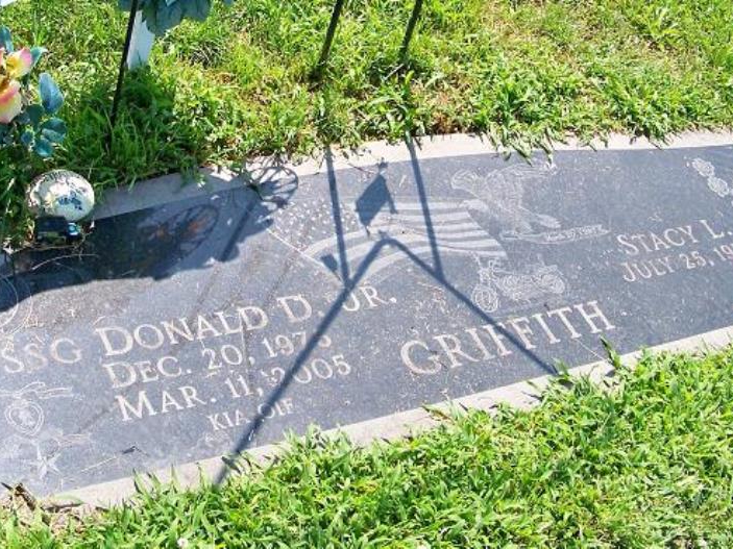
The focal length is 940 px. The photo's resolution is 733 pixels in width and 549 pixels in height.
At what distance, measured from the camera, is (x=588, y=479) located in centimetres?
279

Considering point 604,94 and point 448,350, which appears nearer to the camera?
point 448,350

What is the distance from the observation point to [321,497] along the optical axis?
8.40 ft

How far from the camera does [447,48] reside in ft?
13.1

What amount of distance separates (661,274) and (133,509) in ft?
6.73

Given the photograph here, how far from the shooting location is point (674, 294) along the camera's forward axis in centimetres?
339

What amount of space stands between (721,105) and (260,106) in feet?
6.96

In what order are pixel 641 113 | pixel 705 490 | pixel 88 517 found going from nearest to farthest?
pixel 88 517 < pixel 705 490 < pixel 641 113

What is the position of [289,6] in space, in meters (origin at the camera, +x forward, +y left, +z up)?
(3.93, 0.32, 1.12)

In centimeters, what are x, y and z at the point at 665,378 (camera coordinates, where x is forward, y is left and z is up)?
(308, -99, -34)

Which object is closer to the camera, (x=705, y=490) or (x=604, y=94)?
(x=705, y=490)

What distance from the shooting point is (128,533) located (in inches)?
94.1

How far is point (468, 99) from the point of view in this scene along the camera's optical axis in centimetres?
381

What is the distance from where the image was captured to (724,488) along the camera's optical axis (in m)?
2.84

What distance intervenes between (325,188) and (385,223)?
251 millimetres

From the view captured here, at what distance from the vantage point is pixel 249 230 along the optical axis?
309 centimetres

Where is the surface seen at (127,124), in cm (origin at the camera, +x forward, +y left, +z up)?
(320, 81, 51)

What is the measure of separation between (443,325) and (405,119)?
38.1 inches

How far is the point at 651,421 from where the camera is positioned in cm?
297

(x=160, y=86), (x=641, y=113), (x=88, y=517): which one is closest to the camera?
(x=88, y=517)

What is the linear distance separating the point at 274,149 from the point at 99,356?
3.53ft

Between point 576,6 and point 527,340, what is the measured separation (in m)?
2.13

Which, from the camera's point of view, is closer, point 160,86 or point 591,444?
point 591,444
